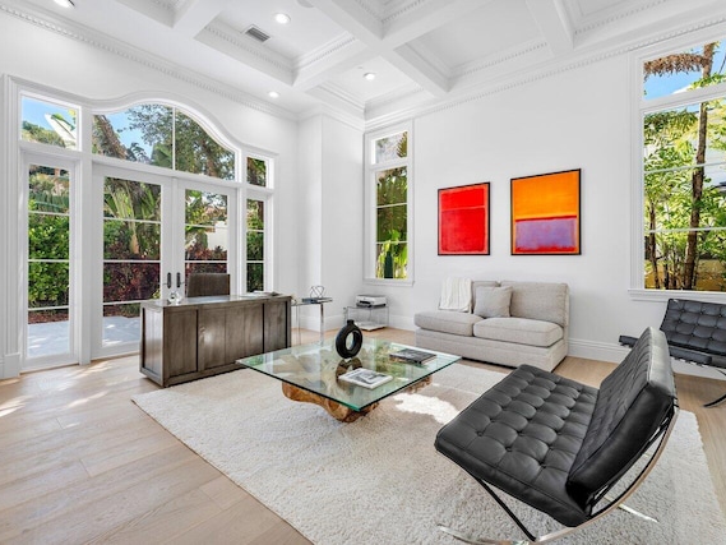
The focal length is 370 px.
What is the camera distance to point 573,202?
4.24 meters

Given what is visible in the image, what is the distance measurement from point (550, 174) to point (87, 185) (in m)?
5.19

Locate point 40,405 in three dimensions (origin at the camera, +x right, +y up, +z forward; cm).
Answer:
(-244, -100, 287)

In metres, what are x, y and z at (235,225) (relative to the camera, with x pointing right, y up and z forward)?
(-1.83, 0.68, 5.41)

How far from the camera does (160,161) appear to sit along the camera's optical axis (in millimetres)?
4620

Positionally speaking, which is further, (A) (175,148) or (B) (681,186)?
(A) (175,148)

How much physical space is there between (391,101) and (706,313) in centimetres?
487

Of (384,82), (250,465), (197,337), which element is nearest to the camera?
(250,465)

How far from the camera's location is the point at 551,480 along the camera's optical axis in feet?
4.14

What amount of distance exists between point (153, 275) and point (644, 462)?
4.96m

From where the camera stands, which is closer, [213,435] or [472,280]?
[213,435]

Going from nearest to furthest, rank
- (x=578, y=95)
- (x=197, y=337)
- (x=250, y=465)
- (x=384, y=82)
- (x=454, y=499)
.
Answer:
(x=454, y=499) → (x=250, y=465) → (x=197, y=337) → (x=578, y=95) → (x=384, y=82)

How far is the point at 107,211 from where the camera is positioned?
4228 mm

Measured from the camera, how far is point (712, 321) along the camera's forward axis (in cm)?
311

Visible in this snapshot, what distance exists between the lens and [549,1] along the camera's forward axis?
3.38 meters

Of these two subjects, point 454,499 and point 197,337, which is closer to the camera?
point 454,499

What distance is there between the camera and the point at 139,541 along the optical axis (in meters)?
1.51

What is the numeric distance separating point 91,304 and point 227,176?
2.33 meters

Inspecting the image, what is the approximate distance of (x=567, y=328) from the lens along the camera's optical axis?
421cm

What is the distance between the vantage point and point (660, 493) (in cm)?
174

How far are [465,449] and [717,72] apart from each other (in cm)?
453

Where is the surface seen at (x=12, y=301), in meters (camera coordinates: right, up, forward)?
(-3.24, -0.27, 3.52)

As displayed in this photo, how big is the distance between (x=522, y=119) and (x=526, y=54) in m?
0.75
